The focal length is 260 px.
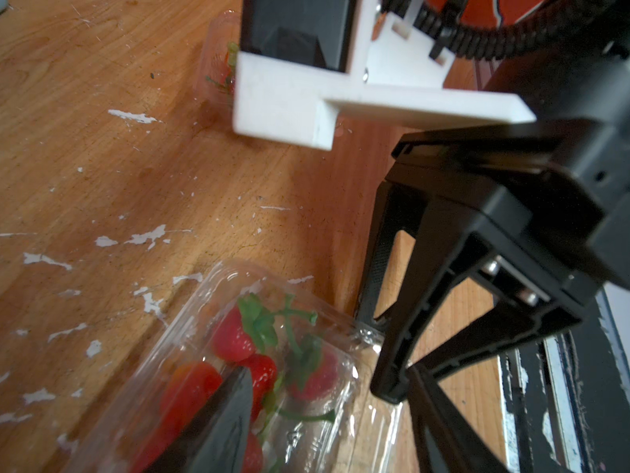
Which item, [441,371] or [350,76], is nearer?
[350,76]

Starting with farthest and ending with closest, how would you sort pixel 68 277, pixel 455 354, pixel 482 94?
pixel 68 277 > pixel 455 354 > pixel 482 94

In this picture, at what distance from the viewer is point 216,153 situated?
193mm

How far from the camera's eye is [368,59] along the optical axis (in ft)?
0.266

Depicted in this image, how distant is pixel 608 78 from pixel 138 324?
20.4 cm

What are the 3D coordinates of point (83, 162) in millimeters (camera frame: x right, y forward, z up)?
(-138, 165, 42)

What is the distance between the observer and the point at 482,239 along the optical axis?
3.10 inches

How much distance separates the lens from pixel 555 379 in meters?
0.185

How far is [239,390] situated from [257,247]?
0.094 metres

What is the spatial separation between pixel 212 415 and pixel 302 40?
0.098m

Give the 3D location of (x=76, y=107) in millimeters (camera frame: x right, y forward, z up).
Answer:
(-156, 181, 80)

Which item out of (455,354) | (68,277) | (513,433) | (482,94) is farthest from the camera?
(513,433)

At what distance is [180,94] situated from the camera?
209 mm

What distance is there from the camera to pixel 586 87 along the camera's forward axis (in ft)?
0.249

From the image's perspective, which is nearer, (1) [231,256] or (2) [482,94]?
(2) [482,94]

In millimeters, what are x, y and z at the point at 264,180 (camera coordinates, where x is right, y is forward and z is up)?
(-36, 193, 38)

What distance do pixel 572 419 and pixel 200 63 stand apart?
1.244ft

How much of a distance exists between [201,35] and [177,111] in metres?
0.100

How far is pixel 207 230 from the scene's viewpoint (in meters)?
0.166

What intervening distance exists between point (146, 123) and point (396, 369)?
0.211 metres

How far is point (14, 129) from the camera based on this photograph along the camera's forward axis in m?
0.164

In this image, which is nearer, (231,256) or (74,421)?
(74,421)

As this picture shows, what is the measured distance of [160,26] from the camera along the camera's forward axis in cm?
23.8
